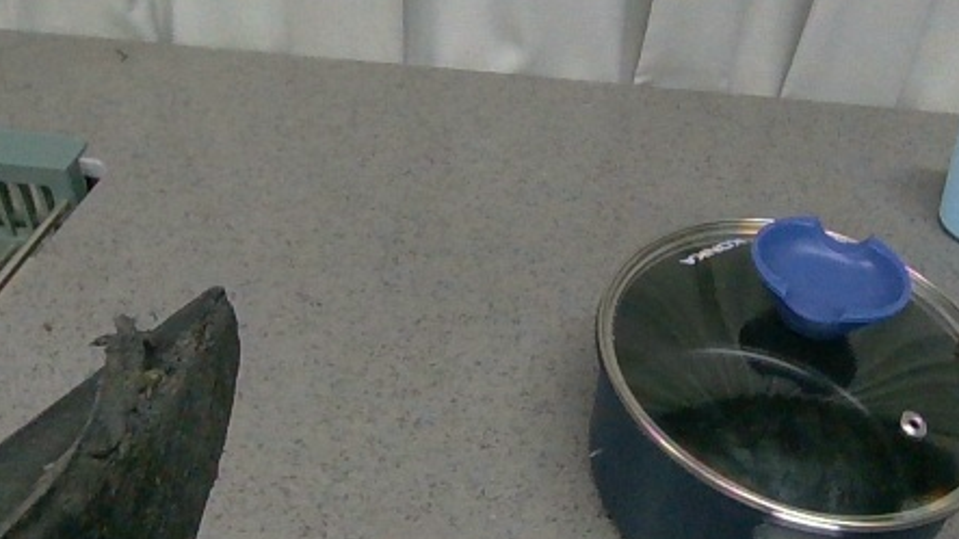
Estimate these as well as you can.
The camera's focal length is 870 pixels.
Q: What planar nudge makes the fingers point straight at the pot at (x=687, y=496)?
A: 5.5 cm to the right and 20.3 cm down.
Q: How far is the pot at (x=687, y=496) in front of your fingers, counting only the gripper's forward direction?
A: 13.8 cm.
